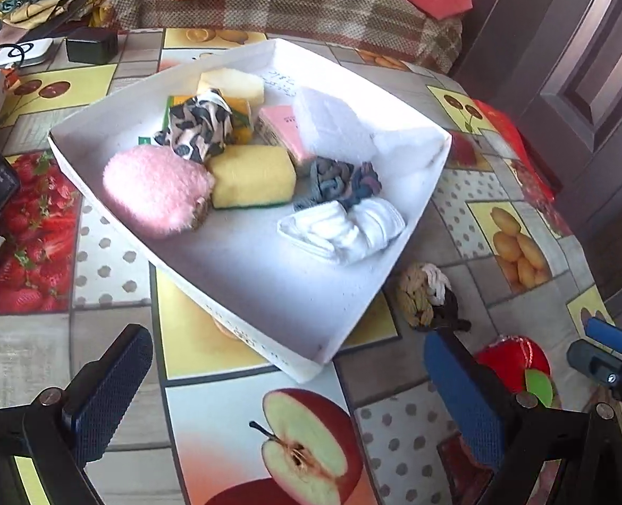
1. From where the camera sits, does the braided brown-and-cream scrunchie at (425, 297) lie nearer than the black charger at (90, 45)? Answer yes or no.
yes
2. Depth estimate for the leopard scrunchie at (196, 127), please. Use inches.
It's about 7.4 inches away.
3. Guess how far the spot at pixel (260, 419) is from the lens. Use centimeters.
Somewhere near 16.2 centimeters.
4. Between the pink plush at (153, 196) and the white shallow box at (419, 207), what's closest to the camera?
Going with the pink plush.
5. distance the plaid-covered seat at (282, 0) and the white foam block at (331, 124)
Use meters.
That's roughly 0.431 meters.
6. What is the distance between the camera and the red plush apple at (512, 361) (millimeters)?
Depth: 187 millimeters.
